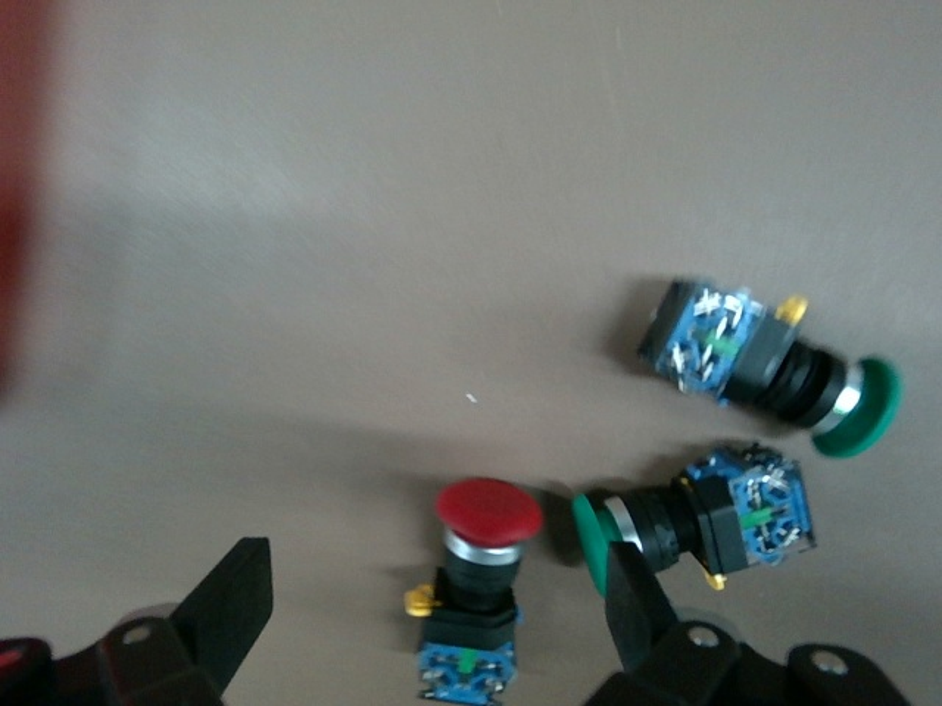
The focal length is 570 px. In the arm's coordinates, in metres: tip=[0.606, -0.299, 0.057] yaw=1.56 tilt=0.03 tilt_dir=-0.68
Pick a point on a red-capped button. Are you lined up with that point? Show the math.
Red-capped button: at (482, 515)
Spot straight below the gripper: (448, 525)
Offset right in the picture ≈ 0.012 m
Offset up in the picture ≈ 0.003 m
Picture right, in the arm's axes = (cos(yaw), sin(yaw)) = (cos(1.56), sin(1.56)) = (0.011, 1.000)
Picture up, in the arm's axes = (-sin(yaw), cos(yaw)) = (-1.000, 0.011)
Move = offset right × picture right + offset up × picture up = 0.012 × (0.011, 1.000) + 0.003 × (-1.000, 0.011) = (-0.003, 0.012) m
Goal = tip + move = (0.606, -0.299) + (-0.003, 0.012) = (0.603, -0.287) m
Length of the move = √((-0.003)² + 0.012²) = 0.012 m
Lined up (within 0.02 m)? 0.012 < 0.02, so yes
